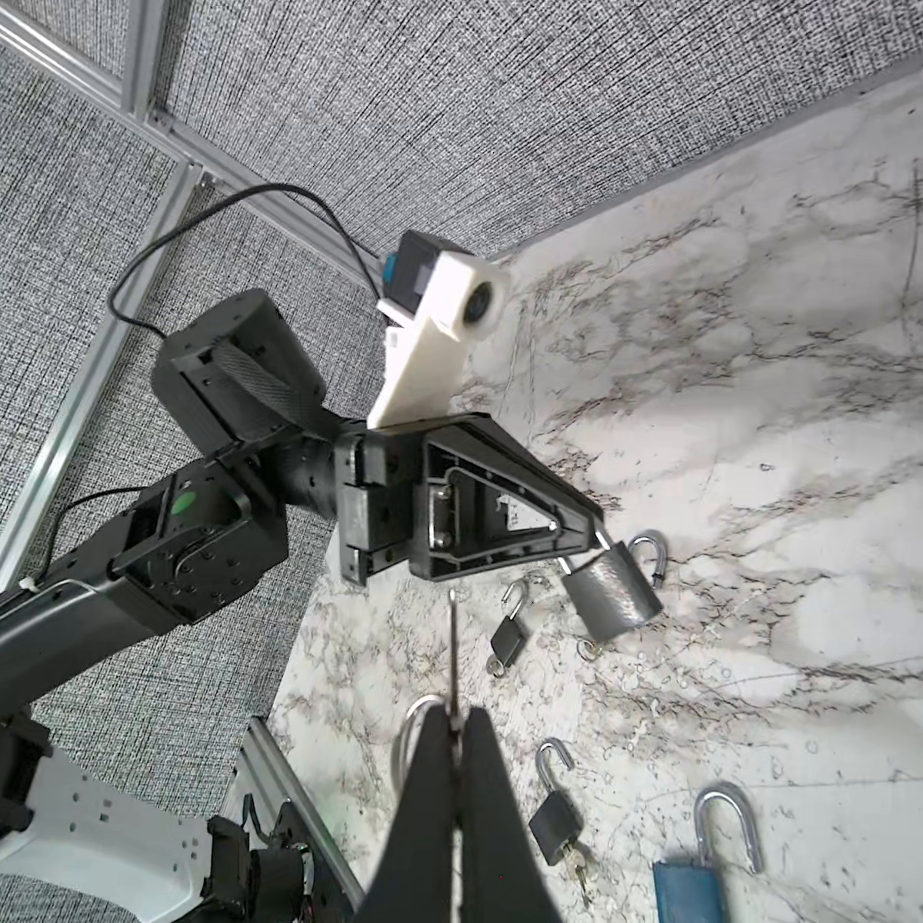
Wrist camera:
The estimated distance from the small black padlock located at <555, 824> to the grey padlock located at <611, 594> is 25.1 cm.
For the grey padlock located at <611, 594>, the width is 3.0 cm.
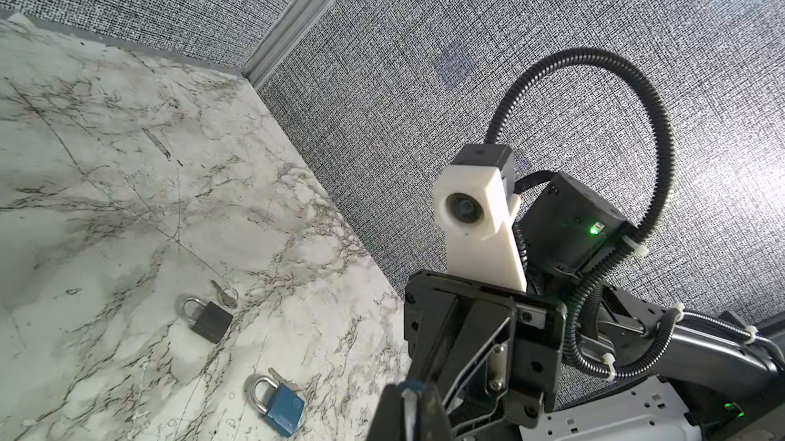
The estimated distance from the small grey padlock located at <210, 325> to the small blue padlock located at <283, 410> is 11.1 cm.
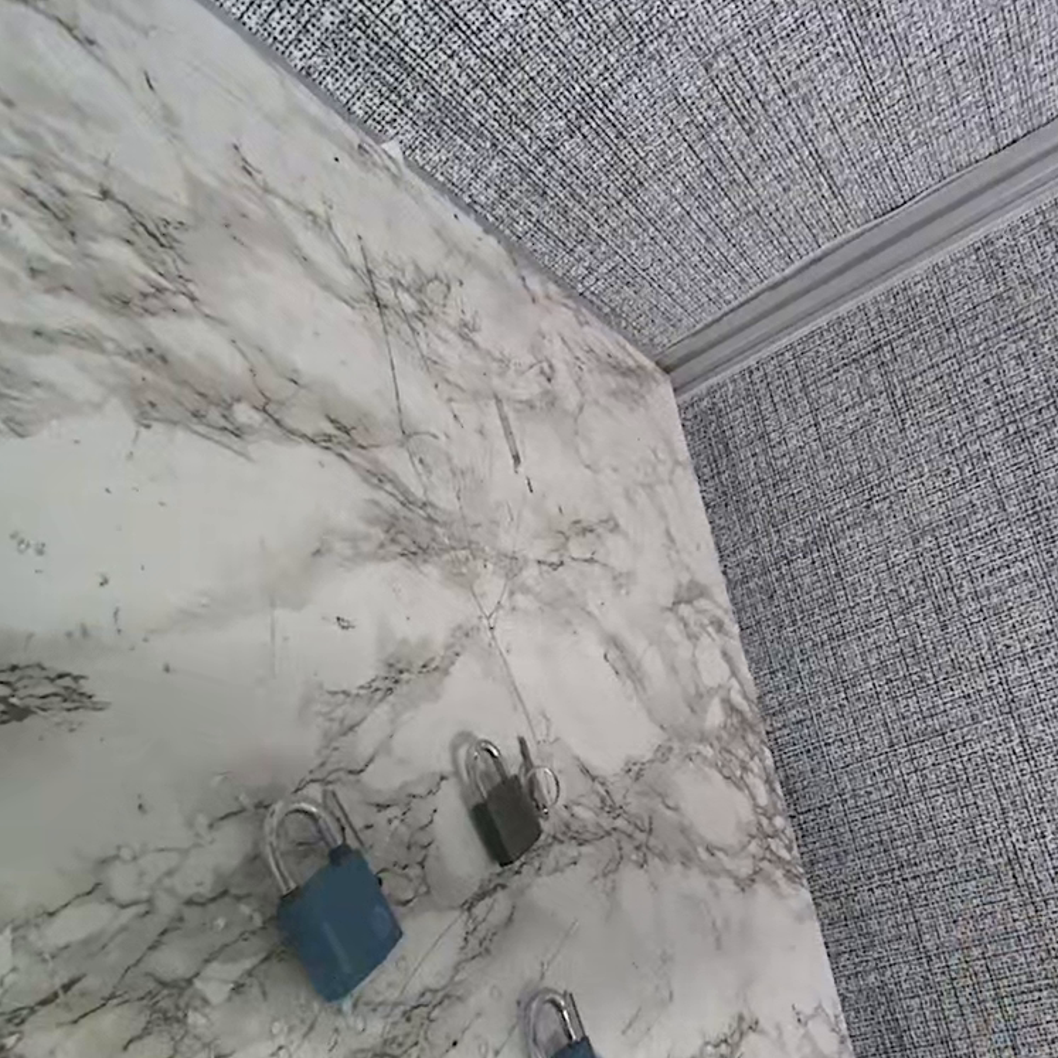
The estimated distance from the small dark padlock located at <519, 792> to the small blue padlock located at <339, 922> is 12.9 cm.
